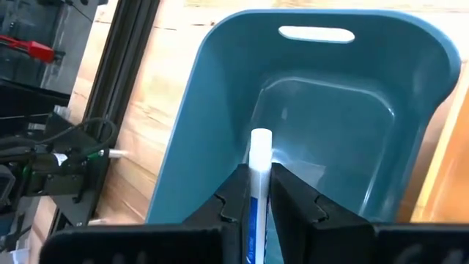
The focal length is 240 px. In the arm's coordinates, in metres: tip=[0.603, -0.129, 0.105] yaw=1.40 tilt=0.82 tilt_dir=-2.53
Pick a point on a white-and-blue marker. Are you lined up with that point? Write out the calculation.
White-and-blue marker: pixel (259, 158)
Going straight down, the gripper lands at: (324, 175)
Gap right in the image: about 0.007 m, ignoring height (the point only appears left of the landing spot because of the viewpoint)
Gap up in the image: about 0.005 m
Image right, in the arm's axes = (cos(yaw), sin(yaw)) = (cos(1.40), sin(1.40)) = (0.170, 0.985)
Image up, in the arm's axes = (-sin(yaw), cos(yaw)) = (-0.985, 0.170)
Move = gap right * image right + gap up * image up = 0.007 * (0.170, 0.985) + 0.005 * (-0.985, 0.170) = (-0.004, 0.008) m
New position = tip + move = (0.603, -0.129) + (-0.004, 0.008) = (0.599, -0.121) m
Distance to move = sqrt((-0.004)^2 + 0.008^2) = 0.009 m
Lined up (within 0.02 m)? 0.009 < 0.02, so yes
